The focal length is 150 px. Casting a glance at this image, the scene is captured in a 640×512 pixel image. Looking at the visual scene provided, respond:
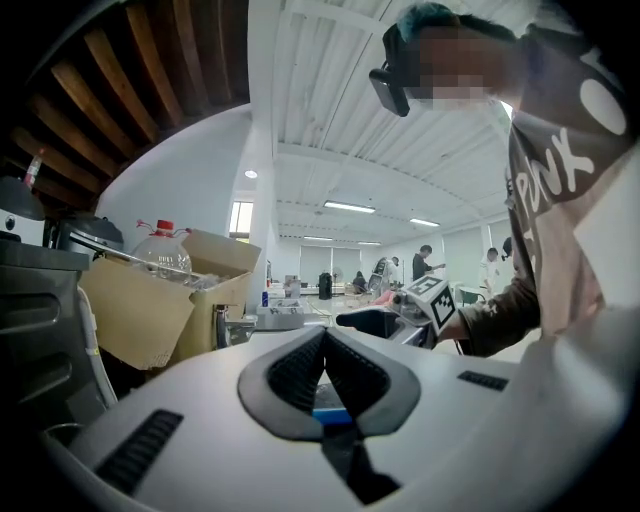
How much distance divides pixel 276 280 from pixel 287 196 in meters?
2.960

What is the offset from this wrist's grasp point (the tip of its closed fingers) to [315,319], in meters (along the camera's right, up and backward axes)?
(-0.052, -0.368, -0.827)

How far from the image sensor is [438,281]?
8.53 inches

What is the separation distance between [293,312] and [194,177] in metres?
1.561

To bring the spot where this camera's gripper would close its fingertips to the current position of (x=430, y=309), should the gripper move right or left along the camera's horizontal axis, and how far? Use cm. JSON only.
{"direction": "right", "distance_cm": 15.1}

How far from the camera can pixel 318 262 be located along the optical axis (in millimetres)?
5395

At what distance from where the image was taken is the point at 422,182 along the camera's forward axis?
2.605 metres

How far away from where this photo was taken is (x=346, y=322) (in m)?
0.285

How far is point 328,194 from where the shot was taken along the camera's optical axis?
10.942 ft

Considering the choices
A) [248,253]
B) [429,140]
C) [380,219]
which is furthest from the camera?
[380,219]

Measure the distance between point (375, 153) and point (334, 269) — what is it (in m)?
3.792

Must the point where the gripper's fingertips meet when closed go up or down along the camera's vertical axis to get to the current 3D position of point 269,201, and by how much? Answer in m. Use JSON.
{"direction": "up", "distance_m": 0.829}

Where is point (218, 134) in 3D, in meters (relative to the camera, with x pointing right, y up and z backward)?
(-1.022, 1.189, -1.078)

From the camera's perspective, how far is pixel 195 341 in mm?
362

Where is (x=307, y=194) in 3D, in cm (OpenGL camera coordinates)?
(-35.1, 143.6, -343.7)

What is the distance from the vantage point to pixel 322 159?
2019mm

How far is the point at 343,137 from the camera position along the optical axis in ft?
5.818

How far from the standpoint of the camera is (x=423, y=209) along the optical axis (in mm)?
3780

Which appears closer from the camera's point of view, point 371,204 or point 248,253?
point 248,253

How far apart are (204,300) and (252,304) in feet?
5.432

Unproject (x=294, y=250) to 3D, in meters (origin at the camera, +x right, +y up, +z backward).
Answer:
(-0.989, 0.154, -5.317)

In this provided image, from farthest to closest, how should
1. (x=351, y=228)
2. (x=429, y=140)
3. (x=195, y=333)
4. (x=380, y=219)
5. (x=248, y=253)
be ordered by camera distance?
(x=351, y=228)
(x=380, y=219)
(x=429, y=140)
(x=248, y=253)
(x=195, y=333)

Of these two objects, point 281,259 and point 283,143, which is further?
point 281,259

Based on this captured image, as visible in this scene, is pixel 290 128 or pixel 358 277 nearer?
pixel 290 128

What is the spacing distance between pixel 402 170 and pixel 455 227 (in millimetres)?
3596

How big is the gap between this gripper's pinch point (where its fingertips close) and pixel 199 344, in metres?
0.542

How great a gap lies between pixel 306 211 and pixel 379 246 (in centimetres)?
291.5
